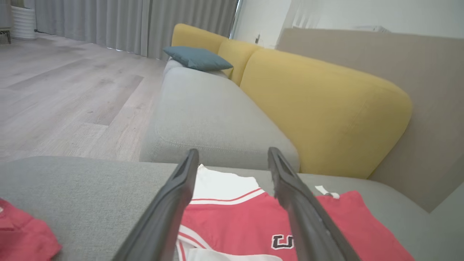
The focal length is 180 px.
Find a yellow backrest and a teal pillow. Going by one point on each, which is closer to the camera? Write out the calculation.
Yellow backrest: pixel (339, 110), depth ≈ 60.9 cm
Teal pillow: pixel (195, 58), depth ≈ 145.6 cm
Depths: 60.9 < 145.6
Answer: yellow backrest
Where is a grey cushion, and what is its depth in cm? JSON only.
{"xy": [208, 119], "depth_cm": 63.7}
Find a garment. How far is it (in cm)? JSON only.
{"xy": [234, 224], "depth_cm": 27.0}
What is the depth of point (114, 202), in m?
0.258
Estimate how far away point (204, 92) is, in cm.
89.0
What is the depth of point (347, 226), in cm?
33.6
